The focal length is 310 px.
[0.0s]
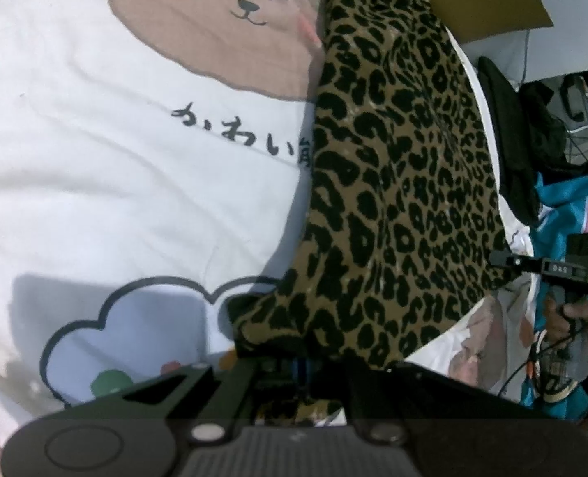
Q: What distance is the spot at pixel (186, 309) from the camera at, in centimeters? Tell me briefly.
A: Somewhere near 11.9cm.
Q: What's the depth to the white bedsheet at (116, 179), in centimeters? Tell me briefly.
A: 10.7cm from the camera.
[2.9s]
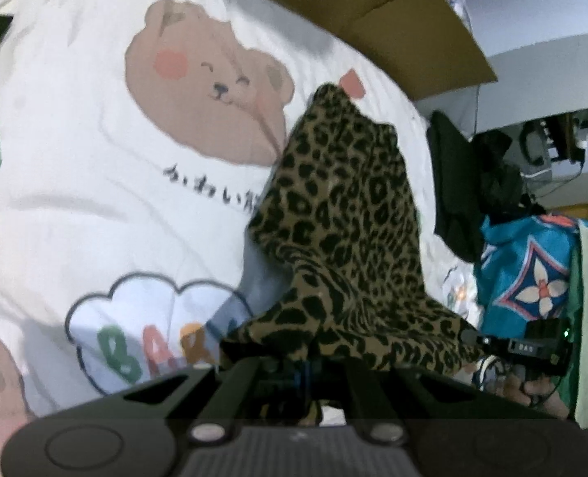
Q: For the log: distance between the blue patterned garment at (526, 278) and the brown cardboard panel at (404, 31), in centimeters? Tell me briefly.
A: About 55.9cm apart.
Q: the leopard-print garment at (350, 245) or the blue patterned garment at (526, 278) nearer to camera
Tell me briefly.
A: The leopard-print garment is closer.
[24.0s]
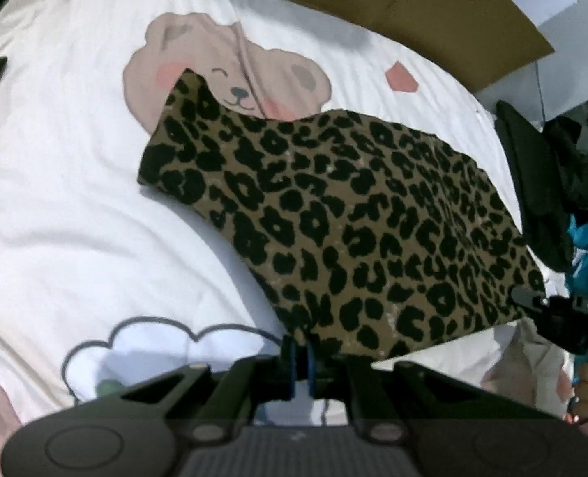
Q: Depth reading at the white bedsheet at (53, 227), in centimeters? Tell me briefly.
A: 14.4cm, roughly.
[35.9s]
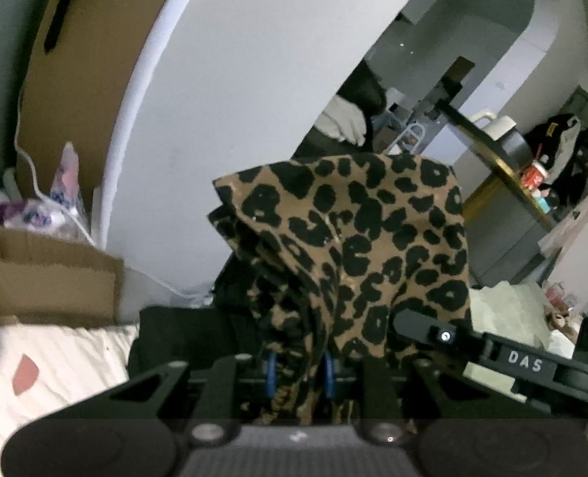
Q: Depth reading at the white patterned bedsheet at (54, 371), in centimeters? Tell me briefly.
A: It's about 36.3cm away.
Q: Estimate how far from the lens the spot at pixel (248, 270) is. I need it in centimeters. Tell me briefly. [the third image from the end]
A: I'd estimate 25.9cm.
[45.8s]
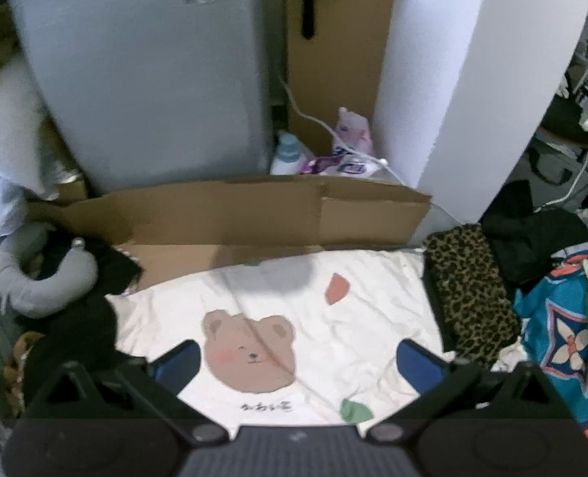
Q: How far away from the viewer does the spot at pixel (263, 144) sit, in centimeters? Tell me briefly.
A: Its depth is about 62.8cm.
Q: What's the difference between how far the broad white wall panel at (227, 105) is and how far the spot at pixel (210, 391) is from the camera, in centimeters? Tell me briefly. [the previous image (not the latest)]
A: Around 27.8cm, I think.
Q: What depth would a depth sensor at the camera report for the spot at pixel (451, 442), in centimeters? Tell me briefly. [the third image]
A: It's roughly 4.8cm from the lens.
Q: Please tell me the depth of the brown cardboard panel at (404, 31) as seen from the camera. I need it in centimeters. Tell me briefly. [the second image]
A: I'd say 40.6cm.
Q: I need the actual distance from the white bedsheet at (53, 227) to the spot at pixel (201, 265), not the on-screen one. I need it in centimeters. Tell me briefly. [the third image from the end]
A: Best guess: 10.4cm.
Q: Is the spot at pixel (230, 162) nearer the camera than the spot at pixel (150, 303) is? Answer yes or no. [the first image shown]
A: no
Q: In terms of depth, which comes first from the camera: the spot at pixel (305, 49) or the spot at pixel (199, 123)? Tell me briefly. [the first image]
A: The closer one is the spot at pixel (199, 123).
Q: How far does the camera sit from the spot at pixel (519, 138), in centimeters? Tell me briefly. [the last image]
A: Maybe 46.4cm.
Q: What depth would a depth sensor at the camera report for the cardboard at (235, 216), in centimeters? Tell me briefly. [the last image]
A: It's 68.3cm away.
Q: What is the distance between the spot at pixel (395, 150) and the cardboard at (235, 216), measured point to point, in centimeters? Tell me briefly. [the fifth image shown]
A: Estimated: 41.3cm.
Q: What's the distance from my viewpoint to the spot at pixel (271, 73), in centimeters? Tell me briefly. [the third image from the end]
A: Approximately 24.8cm.
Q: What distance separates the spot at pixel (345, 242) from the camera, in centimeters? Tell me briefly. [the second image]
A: Its depth is about 31.0cm.
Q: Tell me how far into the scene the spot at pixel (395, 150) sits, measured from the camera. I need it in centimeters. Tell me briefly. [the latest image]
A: Approximately 68.5cm.
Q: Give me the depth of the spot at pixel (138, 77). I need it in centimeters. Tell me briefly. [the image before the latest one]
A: 37.2cm from the camera.
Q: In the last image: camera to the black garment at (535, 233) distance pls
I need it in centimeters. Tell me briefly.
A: It's about 64.7cm away.
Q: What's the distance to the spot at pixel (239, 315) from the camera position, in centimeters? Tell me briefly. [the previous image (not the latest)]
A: Looks like 62.5cm.
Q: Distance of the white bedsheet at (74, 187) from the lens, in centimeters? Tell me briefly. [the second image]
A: The camera is 17.4cm from the white bedsheet at (74, 187).
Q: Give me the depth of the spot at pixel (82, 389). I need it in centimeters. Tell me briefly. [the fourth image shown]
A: About 37.4cm.
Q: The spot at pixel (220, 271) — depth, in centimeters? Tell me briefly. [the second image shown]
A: Roughly 24.3cm.
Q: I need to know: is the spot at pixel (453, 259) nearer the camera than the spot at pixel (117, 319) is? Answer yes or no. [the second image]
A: no
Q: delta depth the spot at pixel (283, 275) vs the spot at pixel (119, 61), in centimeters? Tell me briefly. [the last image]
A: Around 31.9cm, I think.
